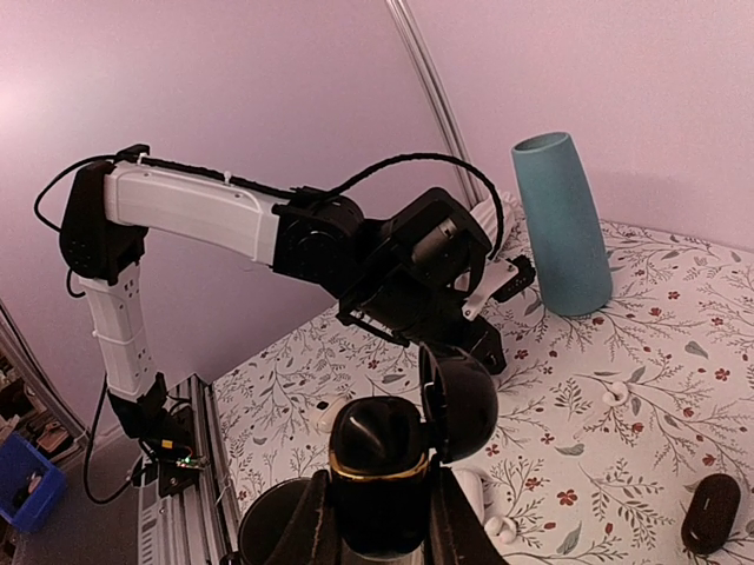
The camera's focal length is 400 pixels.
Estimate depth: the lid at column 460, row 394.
In camera coordinates, the lid at column 460, row 394 has a depth of 7.8 cm.

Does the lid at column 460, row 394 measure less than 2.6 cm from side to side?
Yes.

